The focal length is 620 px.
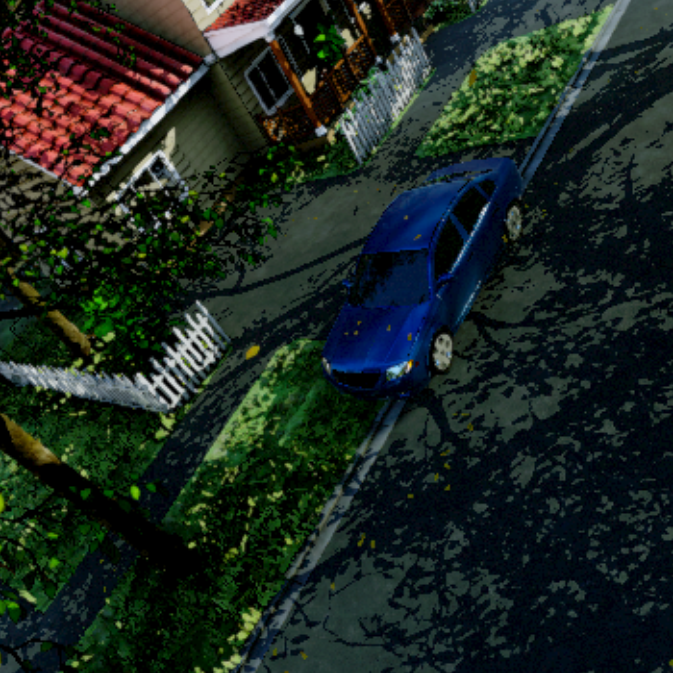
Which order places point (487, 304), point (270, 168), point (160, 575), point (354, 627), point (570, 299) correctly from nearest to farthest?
point (270, 168) < point (354, 627) < point (160, 575) < point (570, 299) < point (487, 304)

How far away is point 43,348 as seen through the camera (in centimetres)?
1688

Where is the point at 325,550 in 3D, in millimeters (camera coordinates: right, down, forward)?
(-156, 2738, 7670)

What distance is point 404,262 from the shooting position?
10.2 metres

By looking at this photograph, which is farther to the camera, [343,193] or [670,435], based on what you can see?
[343,193]

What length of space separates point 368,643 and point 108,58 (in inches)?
614

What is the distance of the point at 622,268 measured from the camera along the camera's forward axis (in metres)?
8.98

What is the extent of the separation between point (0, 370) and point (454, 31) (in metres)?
15.7

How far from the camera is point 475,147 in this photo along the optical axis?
13.3 metres

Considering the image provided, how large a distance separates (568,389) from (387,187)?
7295 millimetres

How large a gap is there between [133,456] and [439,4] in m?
16.3

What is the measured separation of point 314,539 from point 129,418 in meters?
5.78

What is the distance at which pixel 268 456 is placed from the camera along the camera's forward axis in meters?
9.36

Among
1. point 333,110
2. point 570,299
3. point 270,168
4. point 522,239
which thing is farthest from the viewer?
point 333,110

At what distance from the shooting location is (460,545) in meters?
6.92

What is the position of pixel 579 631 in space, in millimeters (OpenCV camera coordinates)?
(2156, 2693, 5767)

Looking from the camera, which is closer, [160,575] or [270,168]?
[270,168]

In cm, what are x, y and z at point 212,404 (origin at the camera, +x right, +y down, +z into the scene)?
(-231, 128, 1102)

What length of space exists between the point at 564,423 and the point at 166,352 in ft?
24.6

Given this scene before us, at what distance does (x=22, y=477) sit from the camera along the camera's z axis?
40.5ft

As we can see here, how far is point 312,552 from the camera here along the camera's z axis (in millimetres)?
7732

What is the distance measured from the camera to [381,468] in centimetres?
827

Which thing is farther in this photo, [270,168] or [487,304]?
[487,304]
